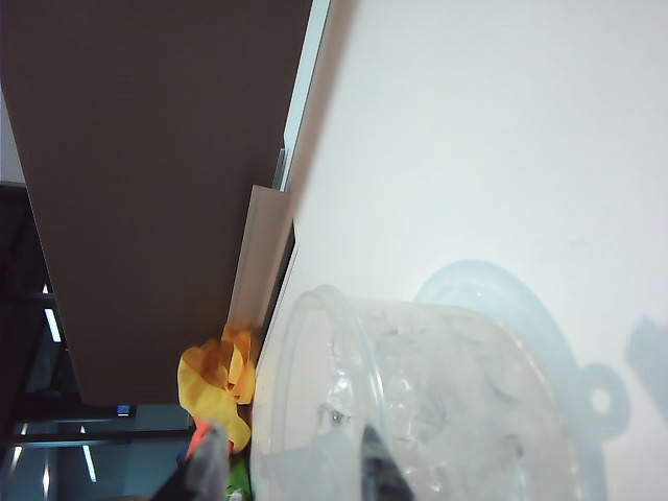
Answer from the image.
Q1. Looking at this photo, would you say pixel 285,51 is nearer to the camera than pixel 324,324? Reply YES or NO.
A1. NO.

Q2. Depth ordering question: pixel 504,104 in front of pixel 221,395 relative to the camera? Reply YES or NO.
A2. YES.

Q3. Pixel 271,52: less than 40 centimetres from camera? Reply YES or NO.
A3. NO.

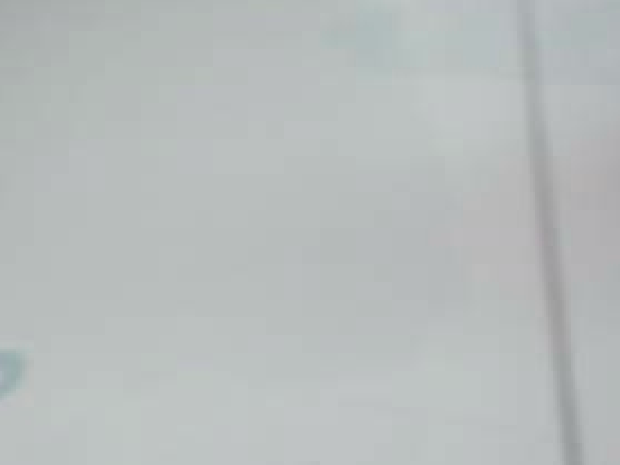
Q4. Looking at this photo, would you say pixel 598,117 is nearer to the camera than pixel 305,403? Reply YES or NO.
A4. NO.

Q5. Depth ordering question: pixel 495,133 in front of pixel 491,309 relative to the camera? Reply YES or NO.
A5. NO.

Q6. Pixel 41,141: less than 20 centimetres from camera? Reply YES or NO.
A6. NO.

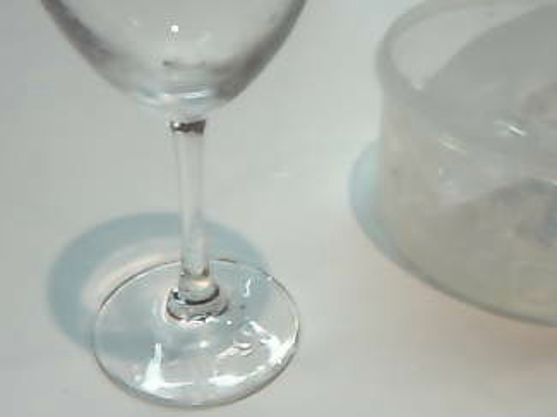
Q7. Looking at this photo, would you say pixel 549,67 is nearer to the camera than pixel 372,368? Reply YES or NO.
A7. NO.

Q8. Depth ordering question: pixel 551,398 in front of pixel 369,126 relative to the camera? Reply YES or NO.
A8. YES.

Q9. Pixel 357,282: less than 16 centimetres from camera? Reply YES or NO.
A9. NO.

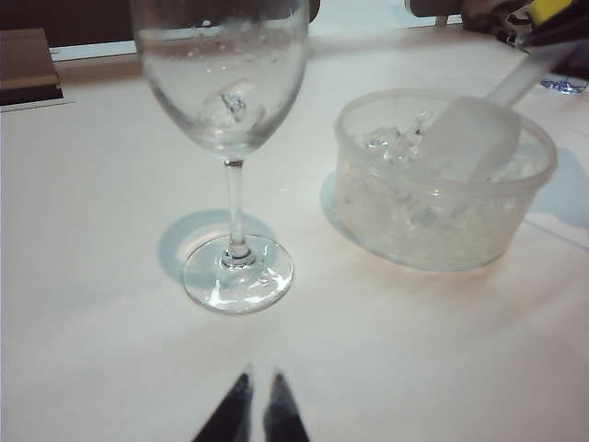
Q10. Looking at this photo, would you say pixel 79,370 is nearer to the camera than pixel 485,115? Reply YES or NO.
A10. YES.

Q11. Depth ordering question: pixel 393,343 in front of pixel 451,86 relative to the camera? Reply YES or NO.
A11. YES.

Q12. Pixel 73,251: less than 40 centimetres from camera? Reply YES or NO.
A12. YES.

